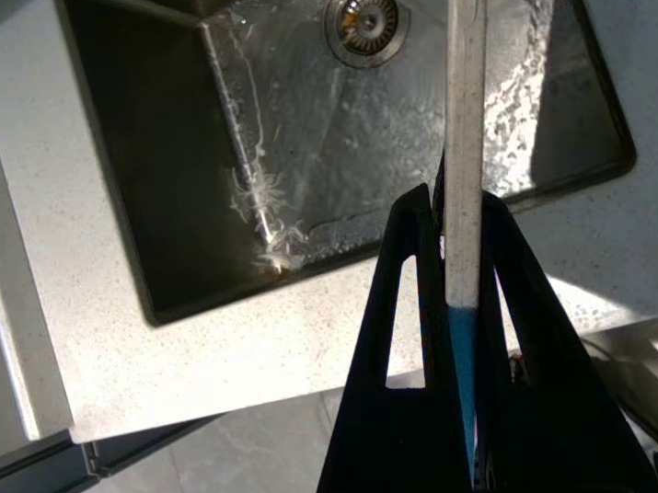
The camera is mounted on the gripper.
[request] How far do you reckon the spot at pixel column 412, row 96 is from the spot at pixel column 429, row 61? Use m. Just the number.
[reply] 0.047
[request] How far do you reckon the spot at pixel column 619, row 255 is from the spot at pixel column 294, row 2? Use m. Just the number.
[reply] 0.595
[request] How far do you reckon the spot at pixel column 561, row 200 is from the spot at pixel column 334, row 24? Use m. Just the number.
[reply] 0.485
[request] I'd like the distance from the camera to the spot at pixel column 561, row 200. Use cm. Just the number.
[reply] 40.5
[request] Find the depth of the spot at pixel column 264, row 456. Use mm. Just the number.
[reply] 1630
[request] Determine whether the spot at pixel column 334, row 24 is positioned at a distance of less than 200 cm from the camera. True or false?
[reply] True.
